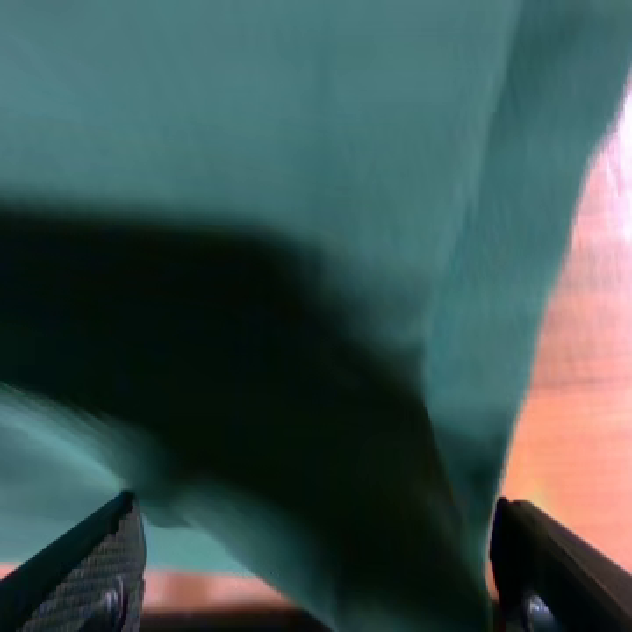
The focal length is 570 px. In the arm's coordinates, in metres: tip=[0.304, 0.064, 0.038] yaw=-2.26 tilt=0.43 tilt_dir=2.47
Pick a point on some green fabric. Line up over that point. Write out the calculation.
Green fabric: at (362, 132)
Spot straight below the gripper: (330, 320)
Offset right in the picture ~ 0.006 m
Offset up in the picture ~ 0.044 m
Picture right, in the arm's axes = (cos(yaw), sin(yaw)) = (cos(-2.26), sin(-2.26)) = (-0.636, -0.772)
Picture up, in the arm's axes = (-sin(yaw), cos(yaw)) = (0.772, -0.636)
Move = offset right * picture right + offset up * picture up = 0.006 * (-0.636, -0.772) + 0.044 * (0.772, -0.636) = (0.030, -0.033) m
Goal = tip + move = (0.304, 0.064) + (0.030, -0.033) = (0.334, 0.031) m
Distance to move = sqrt(0.030**2 + (-0.033)**2) = 0.045 m
Already lined up (within 0.02 m)? 0.045 >= 0.02, so no
